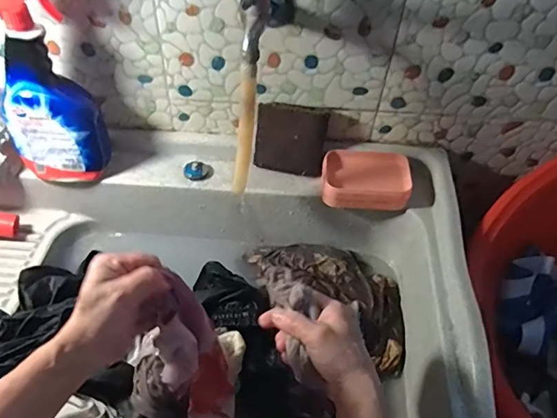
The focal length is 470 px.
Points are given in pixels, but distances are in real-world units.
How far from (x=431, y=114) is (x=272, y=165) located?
23.6 centimetres

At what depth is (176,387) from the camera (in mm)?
474

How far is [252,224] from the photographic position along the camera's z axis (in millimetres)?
753

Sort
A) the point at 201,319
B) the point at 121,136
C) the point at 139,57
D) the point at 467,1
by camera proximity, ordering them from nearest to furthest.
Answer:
1. the point at 201,319
2. the point at 467,1
3. the point at 139,57
4. the point at 121,136

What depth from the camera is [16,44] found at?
1.892 ft

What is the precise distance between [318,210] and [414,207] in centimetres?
13.8

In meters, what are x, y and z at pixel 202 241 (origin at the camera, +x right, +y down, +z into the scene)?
(-0.130, 0.057, 0.786)

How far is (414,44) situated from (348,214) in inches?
9.33

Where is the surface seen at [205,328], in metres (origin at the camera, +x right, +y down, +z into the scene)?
(-0.074, 0.122, 0.459)

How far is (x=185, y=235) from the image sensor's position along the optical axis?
782 mm

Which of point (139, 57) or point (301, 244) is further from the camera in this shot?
point (301, 244)

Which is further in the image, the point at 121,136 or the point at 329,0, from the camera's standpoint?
the point at 121,136

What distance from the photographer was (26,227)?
72.0 cm

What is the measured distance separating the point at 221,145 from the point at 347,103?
19.4cm

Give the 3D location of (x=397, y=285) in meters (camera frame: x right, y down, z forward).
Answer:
(0.182, 0.121, 0.734)

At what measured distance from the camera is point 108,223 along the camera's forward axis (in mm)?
755

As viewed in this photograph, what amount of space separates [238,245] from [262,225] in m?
0.061

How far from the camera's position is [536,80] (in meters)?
0.668

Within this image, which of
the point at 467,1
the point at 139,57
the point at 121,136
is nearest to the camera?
the point at 467,1

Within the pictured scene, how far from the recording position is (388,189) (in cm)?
68.3

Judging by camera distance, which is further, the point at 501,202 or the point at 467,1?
the point at 501,202

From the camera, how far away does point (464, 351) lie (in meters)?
0.531

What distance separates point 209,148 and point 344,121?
0.206 meters
